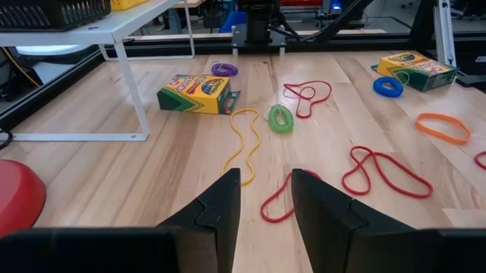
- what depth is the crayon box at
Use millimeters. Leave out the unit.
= 364
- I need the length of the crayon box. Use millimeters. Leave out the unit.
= 118
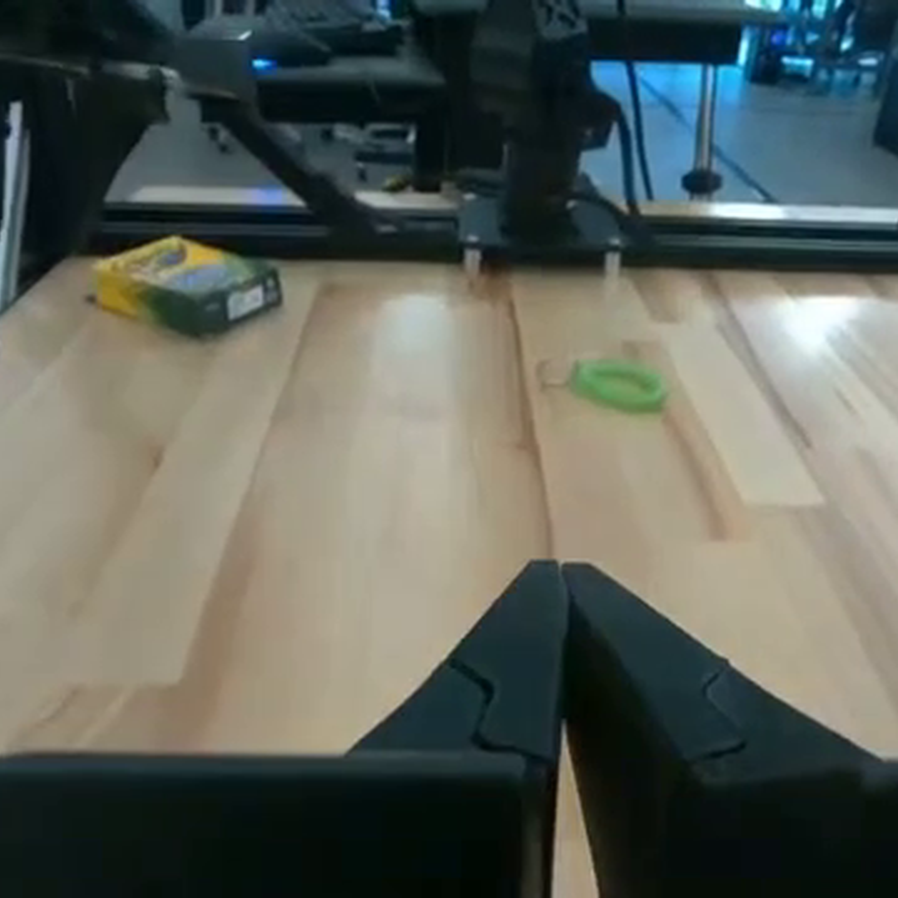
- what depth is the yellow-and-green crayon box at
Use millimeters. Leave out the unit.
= 506
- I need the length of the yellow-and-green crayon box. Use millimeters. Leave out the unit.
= 111
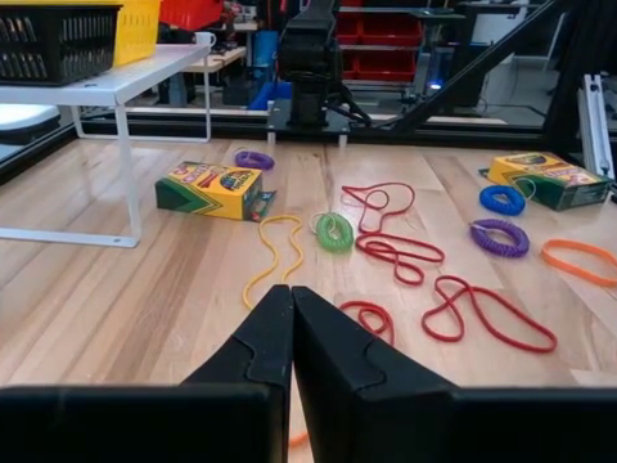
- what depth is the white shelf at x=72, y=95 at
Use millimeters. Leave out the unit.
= 308
